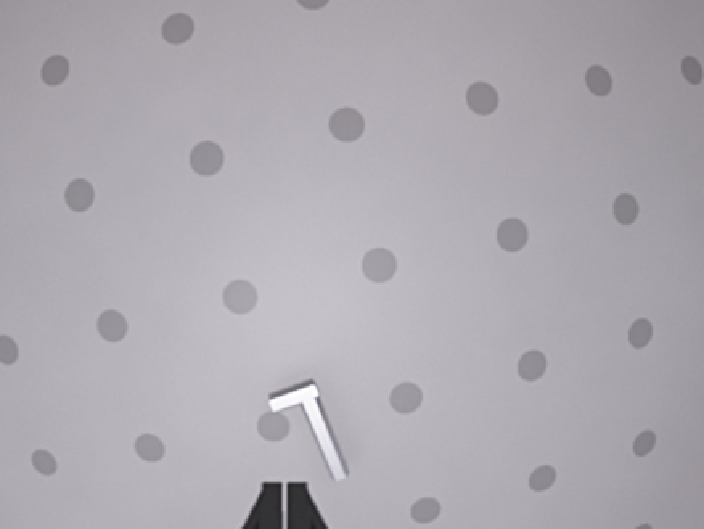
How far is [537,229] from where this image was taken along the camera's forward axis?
18.8cm

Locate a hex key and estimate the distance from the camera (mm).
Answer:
(315, 423), 183 mm

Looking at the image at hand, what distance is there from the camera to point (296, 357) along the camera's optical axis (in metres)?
0.187

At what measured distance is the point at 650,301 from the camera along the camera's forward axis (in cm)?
19.4

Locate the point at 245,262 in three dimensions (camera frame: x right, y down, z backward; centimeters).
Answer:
(-3.6, -0.1, -18.2)

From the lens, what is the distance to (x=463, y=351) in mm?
190

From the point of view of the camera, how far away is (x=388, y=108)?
0.591 feet

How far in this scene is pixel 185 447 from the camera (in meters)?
0.187

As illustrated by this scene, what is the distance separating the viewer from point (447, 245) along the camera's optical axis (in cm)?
18.6

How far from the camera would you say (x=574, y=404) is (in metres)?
0.196
